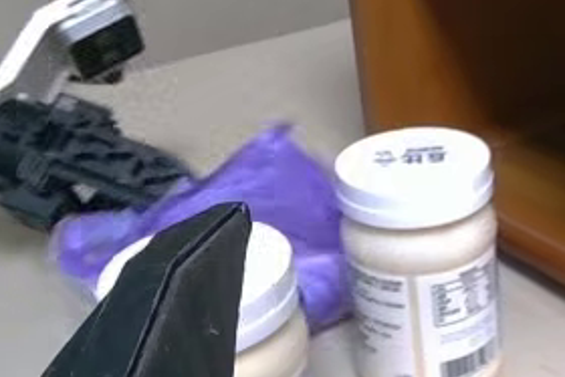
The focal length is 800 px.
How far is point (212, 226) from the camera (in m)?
0.099
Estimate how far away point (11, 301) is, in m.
0.342
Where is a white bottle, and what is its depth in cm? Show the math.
Location: (414, 186)
Edges: (351, 274), (494, 264)
Span in pixels = √((494 - 351)² + (274 - 264)²) = 143 px
Real span ≈ 4.8 cm
Depth = focal length · real span / span in pixels = 800 · 4.8 / 143 = 26.9 cm
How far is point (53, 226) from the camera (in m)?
0.370
